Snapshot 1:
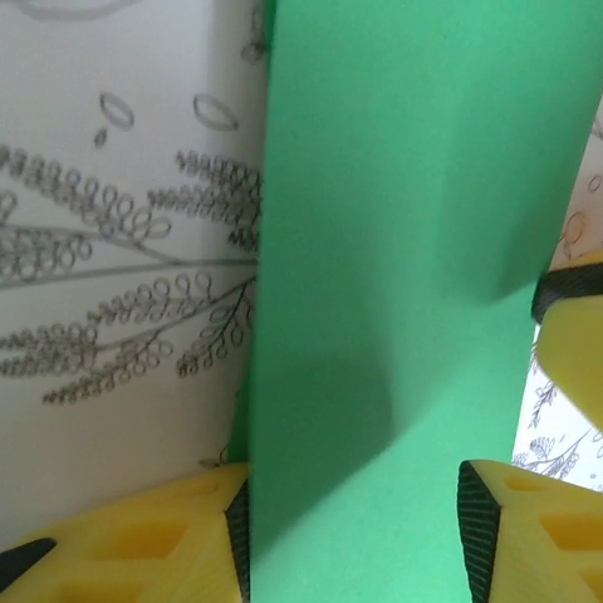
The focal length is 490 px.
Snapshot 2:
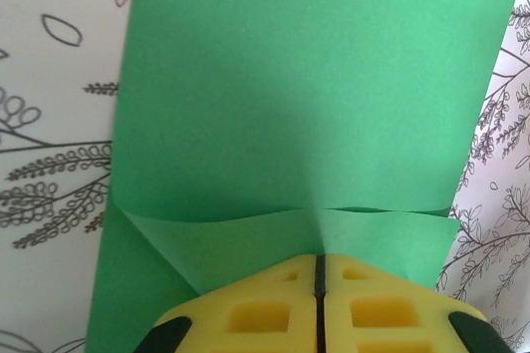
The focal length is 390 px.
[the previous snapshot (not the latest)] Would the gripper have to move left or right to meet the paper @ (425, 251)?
right
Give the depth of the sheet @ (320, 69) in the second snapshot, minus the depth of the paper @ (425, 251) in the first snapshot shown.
-2.0 cm
